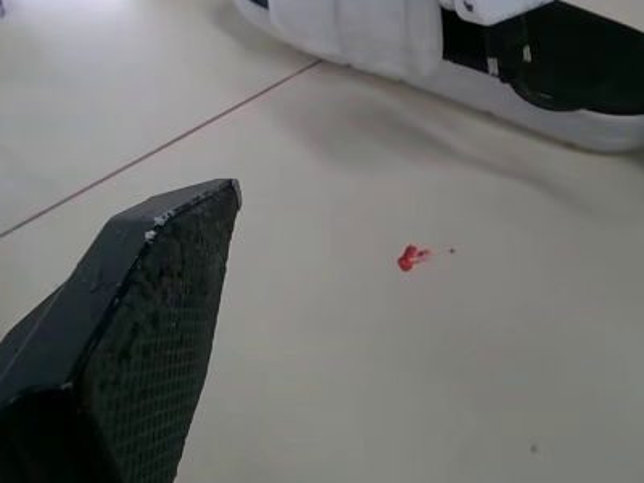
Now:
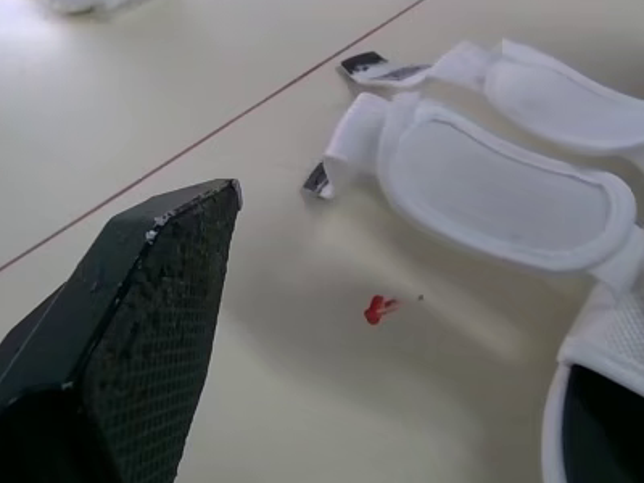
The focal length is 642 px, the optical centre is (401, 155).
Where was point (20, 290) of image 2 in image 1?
[85, 218]
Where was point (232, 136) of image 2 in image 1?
[283, 94]
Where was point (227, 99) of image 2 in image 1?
[280, 60]
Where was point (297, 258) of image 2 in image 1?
[337, 207]
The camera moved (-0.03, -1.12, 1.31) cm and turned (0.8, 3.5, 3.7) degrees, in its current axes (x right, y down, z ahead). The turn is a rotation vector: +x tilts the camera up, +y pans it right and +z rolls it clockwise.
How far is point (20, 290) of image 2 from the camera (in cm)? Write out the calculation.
Match in image 1: (85, 218)
Lens distortion: small
Without the rotation = (85, 218) rotated by (-0.8, -3.5, -3.7) degrees = (39, 252)
Shift in y = 252 − 290 = -38 px
Pixels from centre = 252 − 155 = 97 px
Depth = (focal length × move down − pixels from centre × move ahead) ÷ shift = (642 × (-1.12) − 97 × 1.31) ÷ (-38) = (-719.04 − 127.07) ÷ (-38) = -846.11 ÷ (-38) = 22.3 cm
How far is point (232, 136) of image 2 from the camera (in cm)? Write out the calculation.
Match in image 1: (283, 94)
Lens distortion: small
Without the rotation = (283, 94) rotated by (-0.8, -3.5, -3.7) degrees = (239, 111)
Shift in y = 111 − 136 = -25 px
Pixels from centre = 111 − 155 = -44 px
Depth = (focal length × move down − pixels from centre × move ahead) ÷ shift = (642 × (-1.12) − (-44) × 1.31) ÷ (-25) = (-719.04 − (-57.64)) ÷ (-25) = -661.4 ÷ (-25) = 26.5 cm
